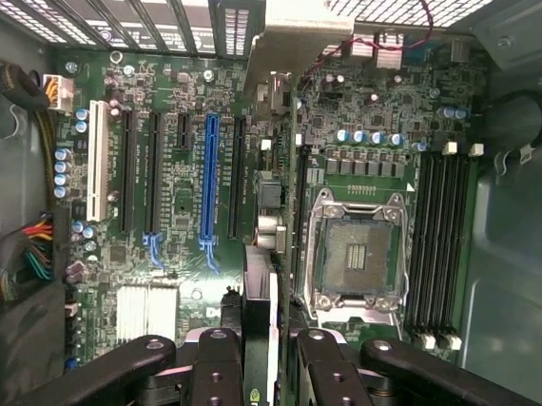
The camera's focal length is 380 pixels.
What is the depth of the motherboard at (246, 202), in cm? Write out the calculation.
Physical size ≈ 26.8 cm
Opposite edges: (67, 207), (420, 199)
Size in the image = sqrt((420 - 67)^2 + (207 - 199)^2) = 353 px
Distance = focal length * physical size / size in the image = 380 * 26.8 / 353 = 28.8 cm
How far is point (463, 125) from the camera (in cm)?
28.3
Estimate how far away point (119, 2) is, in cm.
18.5
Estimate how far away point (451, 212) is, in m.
0.29
